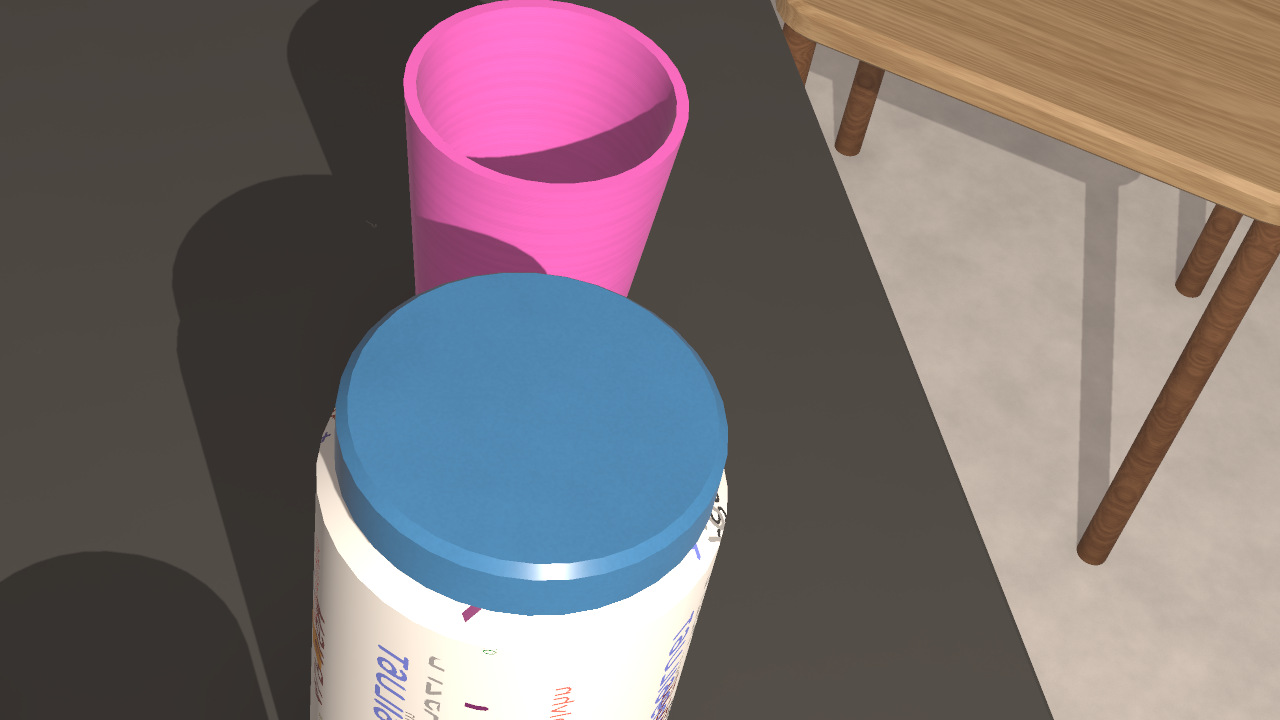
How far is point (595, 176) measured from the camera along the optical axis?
51.3 centimetres

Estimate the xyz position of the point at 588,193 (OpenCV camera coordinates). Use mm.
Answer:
(-12, -38, 443)

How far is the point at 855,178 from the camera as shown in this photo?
200.9 centimetres

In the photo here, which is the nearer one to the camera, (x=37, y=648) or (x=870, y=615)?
(x=37, y=648)

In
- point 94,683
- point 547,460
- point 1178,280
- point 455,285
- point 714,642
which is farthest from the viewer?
point 1178,280

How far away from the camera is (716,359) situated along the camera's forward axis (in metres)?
0.56

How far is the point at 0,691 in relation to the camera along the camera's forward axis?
461mm

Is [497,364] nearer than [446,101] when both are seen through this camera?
Yes

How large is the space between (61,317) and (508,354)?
0.747 ft

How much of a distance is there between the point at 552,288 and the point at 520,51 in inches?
5.45

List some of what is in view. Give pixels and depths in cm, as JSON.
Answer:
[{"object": "cup", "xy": [538, 126], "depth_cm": 50.8}]

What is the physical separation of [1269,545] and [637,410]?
5.035ft

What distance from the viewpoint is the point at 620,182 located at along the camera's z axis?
446 mm

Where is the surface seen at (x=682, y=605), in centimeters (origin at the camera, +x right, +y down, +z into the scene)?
(0.8, 4.5, 35.4)

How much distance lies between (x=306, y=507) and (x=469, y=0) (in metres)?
0.22

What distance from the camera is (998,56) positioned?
1435 mm

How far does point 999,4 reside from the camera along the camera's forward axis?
4.845ft

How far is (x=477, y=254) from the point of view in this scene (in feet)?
1.52
